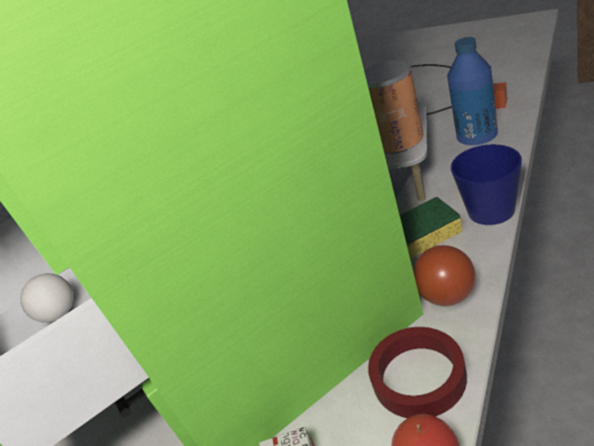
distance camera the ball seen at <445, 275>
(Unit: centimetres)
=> About 61.8 centimetres.
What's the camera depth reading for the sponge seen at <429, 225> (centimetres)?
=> 73.6 centimetres, roughly.
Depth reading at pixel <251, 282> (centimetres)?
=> Its depth is about 50.0 centimetres.
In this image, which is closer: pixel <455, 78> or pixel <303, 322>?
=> Looks like pixel <303, 322>.
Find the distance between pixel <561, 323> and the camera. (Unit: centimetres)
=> 137.5 centimetres.
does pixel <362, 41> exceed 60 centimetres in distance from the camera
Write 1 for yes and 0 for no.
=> 1
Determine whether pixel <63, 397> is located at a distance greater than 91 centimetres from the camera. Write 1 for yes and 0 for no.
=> 0
